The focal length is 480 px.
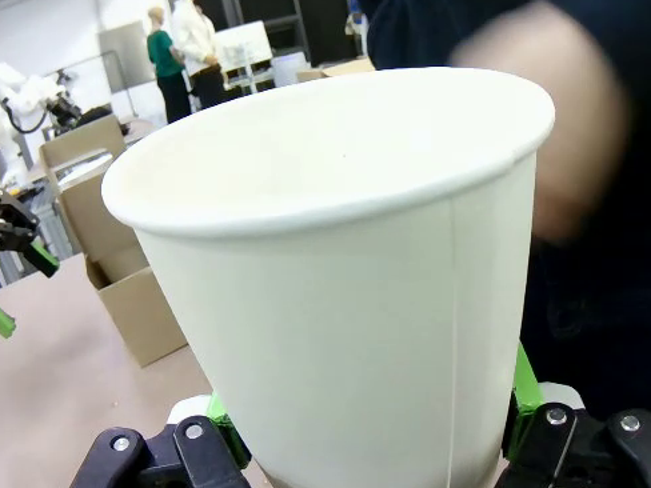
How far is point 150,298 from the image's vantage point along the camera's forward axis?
425mm

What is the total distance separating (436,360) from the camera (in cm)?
8.0

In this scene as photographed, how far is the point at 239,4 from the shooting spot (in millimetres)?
5576

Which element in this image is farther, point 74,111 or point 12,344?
point 74,111

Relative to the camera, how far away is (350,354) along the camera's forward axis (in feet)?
0.25

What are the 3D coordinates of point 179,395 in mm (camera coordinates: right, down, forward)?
(-126, 130, 392)

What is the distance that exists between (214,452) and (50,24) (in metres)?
6.35

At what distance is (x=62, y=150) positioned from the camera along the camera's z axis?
43.3 centimetres

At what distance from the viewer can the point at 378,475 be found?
95 mm

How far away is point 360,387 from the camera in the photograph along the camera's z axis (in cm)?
8.1

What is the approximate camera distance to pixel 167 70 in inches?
161.53

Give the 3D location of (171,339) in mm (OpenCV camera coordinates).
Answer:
(-149, 93, 449)

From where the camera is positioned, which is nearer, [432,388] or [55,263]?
[432,388]

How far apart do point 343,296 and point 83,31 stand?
20.661 ft

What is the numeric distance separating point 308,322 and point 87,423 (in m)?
0.40

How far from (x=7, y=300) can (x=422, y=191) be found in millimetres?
806

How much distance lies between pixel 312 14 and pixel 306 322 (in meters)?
6.63

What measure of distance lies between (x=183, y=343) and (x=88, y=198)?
0.564 ft

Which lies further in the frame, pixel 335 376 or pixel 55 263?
pixel 55 263

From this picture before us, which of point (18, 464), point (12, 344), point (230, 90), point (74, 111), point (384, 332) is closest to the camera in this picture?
point (384, 332)

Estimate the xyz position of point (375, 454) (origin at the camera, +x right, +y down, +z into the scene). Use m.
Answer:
(0.010, 0.042, 0.091)

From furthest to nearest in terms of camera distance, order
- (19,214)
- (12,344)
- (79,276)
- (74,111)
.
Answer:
(74,111)
(79,276)
(12,344)
(19,214)

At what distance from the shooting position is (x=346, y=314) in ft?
0.23
